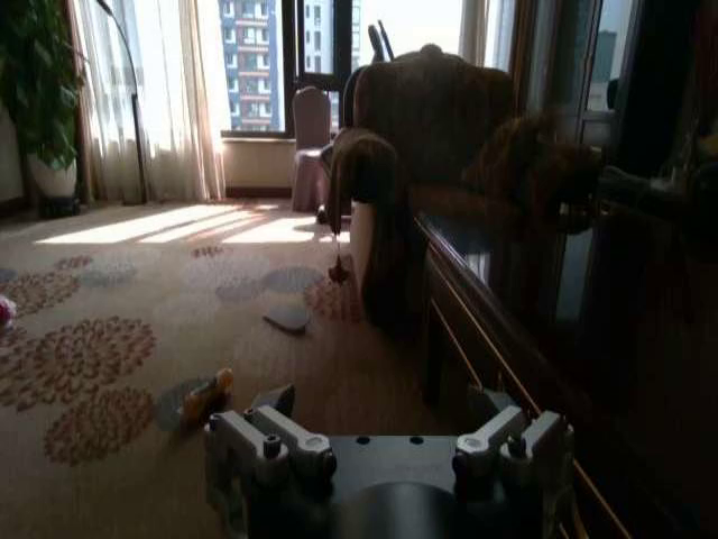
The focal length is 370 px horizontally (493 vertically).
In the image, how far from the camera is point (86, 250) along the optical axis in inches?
100.09

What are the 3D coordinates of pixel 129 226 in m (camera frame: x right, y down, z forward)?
(-1.947, -0.322, 3.049)

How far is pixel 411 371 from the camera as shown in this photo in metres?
1.485

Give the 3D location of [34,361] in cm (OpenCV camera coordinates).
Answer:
(-132.2, 25.2, 146.9)

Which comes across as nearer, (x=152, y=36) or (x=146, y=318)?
(x=146, y=318)

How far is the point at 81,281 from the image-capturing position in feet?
6.927

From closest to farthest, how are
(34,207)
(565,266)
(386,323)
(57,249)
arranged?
(565,266), (386,323), (57,249), (34,207)

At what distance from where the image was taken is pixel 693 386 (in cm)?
56.6

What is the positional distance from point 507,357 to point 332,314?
1222 millimetres

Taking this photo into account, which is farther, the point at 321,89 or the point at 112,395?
the point at 321,89

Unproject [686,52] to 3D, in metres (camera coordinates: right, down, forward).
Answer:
(2.165, -1.129, 2.436)

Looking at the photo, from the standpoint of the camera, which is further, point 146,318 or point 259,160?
point 259,160

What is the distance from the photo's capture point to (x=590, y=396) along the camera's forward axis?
1.756ft

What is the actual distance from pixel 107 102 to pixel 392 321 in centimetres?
360.0

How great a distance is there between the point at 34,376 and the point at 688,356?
1.977m

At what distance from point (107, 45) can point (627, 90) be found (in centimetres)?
448.4

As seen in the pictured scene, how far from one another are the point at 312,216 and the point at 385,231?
193.5 centimetres

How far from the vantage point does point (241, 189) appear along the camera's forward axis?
13.229 feet

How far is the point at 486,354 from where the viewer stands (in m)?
0.809

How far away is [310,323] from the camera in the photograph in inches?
70.08

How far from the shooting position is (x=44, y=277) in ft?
7.015

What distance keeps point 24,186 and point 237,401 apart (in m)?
3.586

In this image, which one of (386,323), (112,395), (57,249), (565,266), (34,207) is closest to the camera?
(565,266)
